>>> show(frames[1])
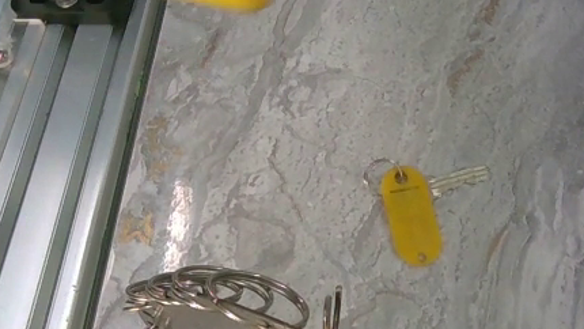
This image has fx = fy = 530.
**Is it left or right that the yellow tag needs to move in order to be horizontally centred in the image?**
Left.

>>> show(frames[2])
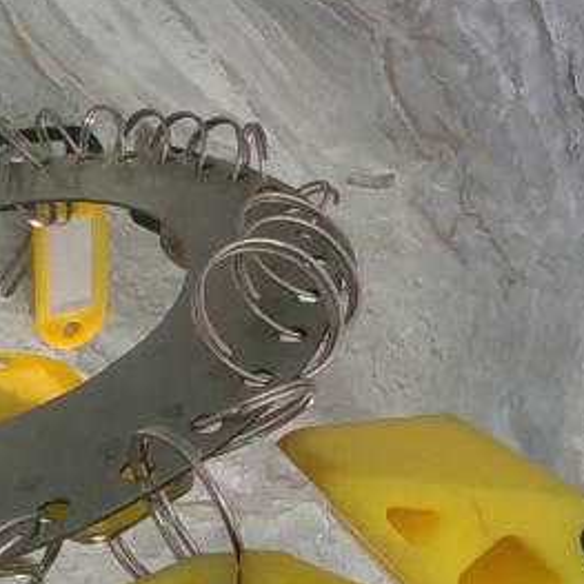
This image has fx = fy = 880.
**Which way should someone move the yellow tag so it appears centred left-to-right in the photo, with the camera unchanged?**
Right.

